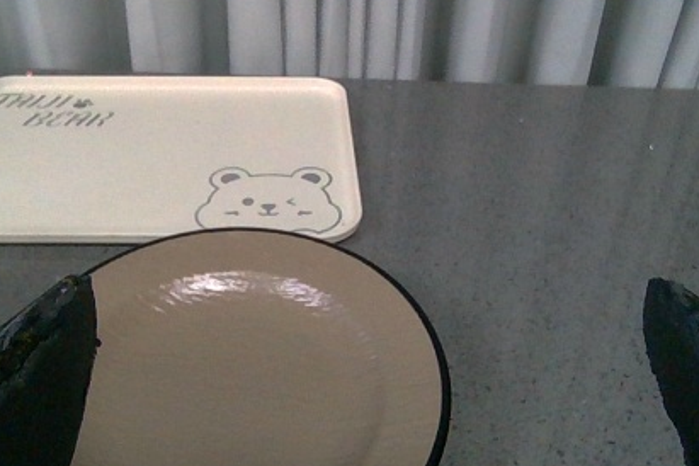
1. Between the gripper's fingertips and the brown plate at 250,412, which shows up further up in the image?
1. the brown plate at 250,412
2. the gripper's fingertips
2
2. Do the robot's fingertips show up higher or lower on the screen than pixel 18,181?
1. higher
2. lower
2
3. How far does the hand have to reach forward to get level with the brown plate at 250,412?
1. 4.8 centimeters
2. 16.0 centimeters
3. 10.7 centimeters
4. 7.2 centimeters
2
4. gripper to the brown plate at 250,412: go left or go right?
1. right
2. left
2
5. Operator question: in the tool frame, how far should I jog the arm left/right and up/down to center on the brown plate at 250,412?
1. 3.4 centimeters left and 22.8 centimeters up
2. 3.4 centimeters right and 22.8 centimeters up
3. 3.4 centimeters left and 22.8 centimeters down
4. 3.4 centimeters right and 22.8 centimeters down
3
